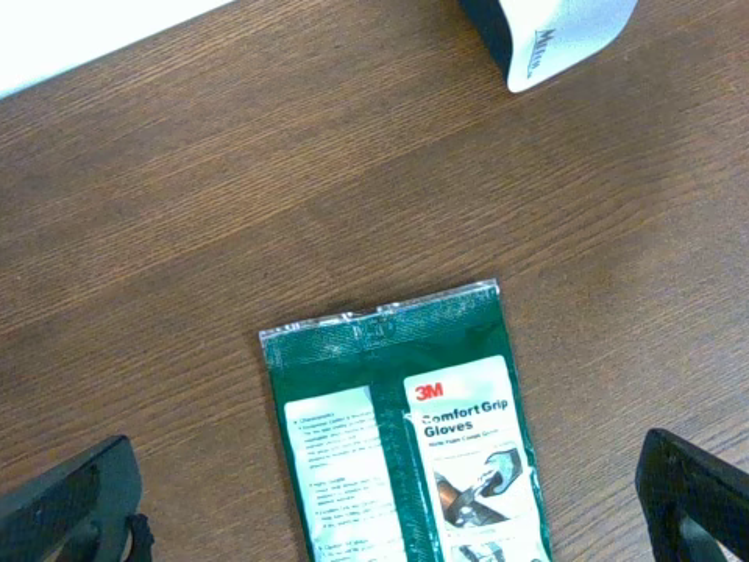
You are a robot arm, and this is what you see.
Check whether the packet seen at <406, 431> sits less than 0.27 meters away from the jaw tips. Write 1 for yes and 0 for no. 1
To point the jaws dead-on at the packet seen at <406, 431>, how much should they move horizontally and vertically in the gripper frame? 0.009 meters to the right, then 0.130 meters down
